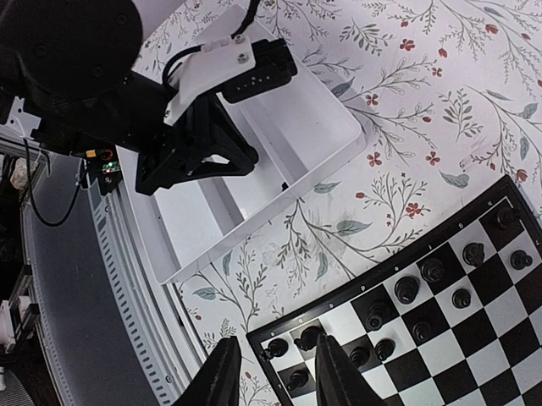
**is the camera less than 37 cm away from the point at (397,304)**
Yes.

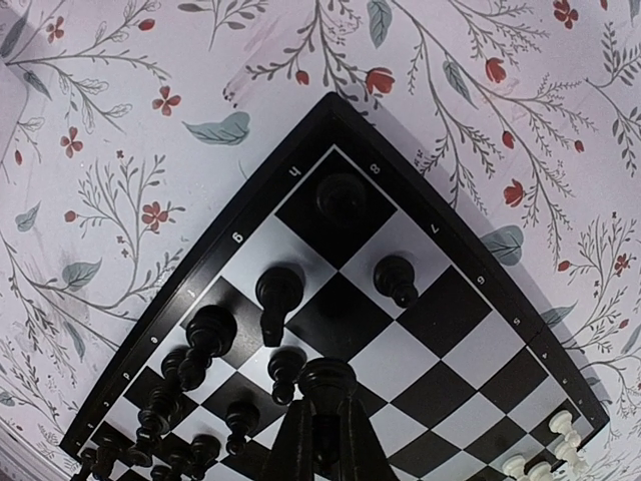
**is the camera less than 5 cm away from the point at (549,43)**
No.

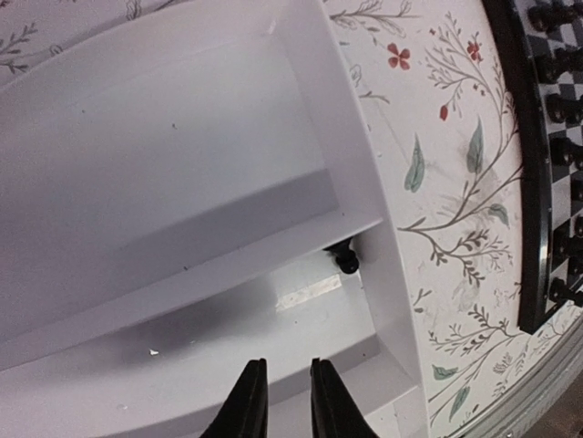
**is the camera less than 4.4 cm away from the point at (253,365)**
No.

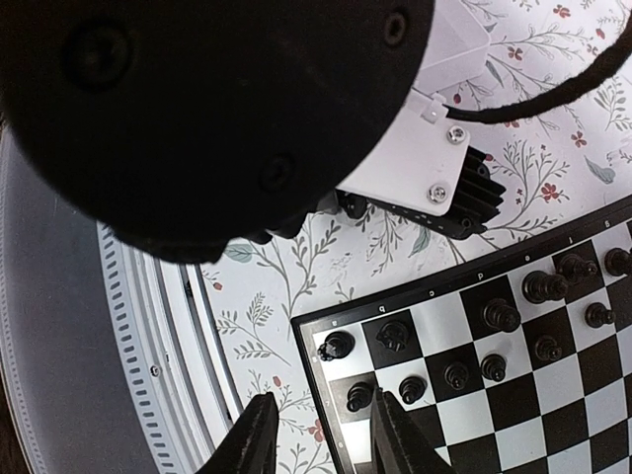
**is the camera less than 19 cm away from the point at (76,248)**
No.

